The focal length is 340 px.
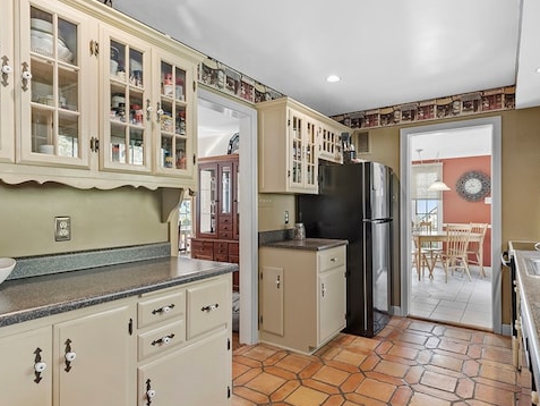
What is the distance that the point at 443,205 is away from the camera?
7247mm

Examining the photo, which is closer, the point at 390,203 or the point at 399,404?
the point at 399,404

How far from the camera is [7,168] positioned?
1396 millimetres

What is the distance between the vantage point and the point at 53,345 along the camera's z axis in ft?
4.06

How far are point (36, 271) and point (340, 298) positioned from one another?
2.37 meters

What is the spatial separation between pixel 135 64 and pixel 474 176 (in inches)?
281

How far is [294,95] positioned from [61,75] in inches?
93.6

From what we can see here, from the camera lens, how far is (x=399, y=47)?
2363 mm

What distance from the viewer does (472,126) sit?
3352mm

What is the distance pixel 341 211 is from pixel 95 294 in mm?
2382

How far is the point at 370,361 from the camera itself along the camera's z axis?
2.66 m

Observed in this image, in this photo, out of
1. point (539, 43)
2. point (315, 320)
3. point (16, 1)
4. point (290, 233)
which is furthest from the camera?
point (290, 233)

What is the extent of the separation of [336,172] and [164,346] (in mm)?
2305

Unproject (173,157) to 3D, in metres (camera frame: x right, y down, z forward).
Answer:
(-0.56, -0.27, 2.01)

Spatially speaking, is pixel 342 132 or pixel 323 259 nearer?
pixel 323 259

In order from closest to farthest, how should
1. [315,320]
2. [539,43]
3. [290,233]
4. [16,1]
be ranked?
[16,1], [539,43], [315,320], [290,233]

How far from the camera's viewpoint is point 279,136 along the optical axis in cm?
303

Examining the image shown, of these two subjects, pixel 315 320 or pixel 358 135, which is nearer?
pixel 315 320

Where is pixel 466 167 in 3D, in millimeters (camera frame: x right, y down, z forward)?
(4270, -772, 6972)

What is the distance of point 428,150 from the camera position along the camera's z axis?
6442 millimetres

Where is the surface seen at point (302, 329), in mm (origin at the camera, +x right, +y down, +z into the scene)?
(291, 1091, 2870)

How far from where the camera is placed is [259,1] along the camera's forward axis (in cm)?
191

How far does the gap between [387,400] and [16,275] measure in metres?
2.20
